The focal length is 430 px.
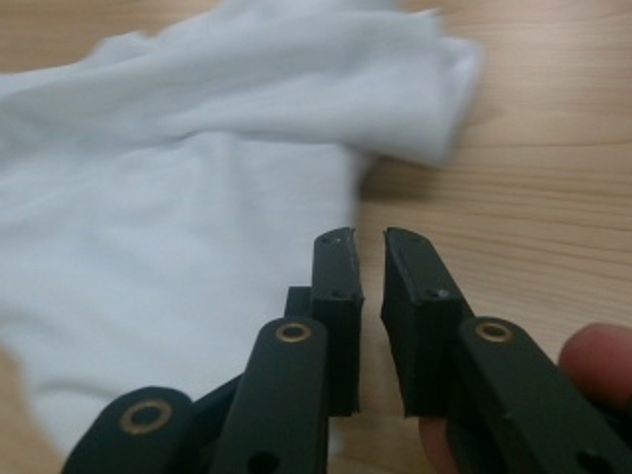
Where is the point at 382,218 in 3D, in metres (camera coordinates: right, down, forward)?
(0.022, -0.006, 0.141)

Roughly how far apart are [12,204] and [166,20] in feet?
0.381

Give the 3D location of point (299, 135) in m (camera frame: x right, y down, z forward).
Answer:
(-0.006, -0.034, 0.146)

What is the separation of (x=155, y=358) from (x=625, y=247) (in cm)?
13.4

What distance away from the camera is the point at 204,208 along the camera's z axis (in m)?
0.144

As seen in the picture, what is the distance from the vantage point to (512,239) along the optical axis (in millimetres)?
128

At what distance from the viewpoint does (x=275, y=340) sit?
69mm

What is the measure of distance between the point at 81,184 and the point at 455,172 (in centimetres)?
14.2

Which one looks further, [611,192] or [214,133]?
[214,133]

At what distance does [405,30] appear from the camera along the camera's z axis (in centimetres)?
13.9

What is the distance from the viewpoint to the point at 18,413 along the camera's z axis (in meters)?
0.134

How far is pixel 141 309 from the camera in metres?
0.124

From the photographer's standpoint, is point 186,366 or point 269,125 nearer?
point 186,366

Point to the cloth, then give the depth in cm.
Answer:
[160,198], 15.7 cm

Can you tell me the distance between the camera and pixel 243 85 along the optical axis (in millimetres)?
162

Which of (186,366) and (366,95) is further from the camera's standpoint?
(366,95)

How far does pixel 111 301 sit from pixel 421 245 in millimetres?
93

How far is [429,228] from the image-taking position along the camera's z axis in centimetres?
13.6
